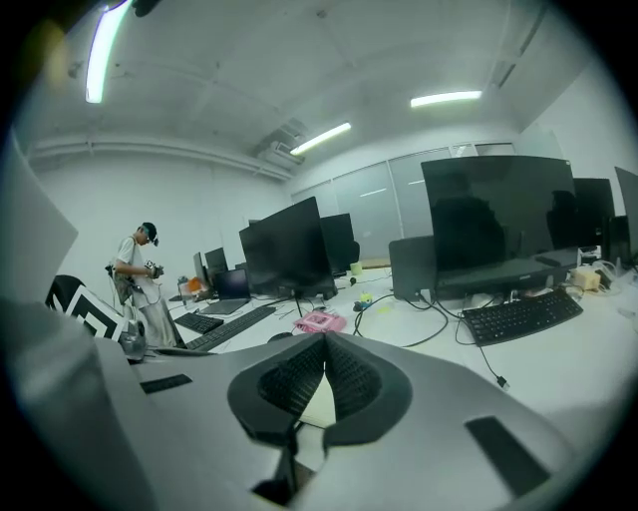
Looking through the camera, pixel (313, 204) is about 55 cm away.
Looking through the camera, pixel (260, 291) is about 98 cm away.
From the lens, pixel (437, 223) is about 35 cm away.
